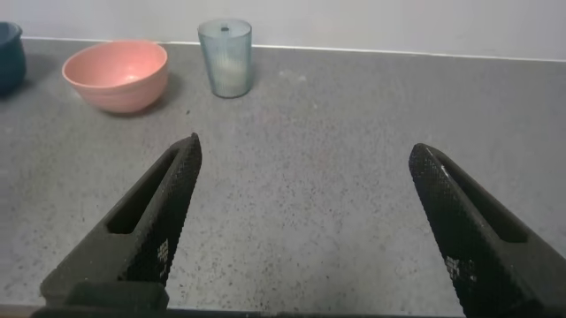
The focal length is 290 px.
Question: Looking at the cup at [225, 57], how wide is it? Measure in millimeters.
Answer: 75 millimeters

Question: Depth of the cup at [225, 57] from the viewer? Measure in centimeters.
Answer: 44.4 centimeters

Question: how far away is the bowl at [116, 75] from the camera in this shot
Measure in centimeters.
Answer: 48.5 centimeters

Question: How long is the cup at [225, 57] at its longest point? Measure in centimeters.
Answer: 12.9 centimeters

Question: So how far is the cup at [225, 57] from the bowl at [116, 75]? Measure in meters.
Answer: 0.200 meters

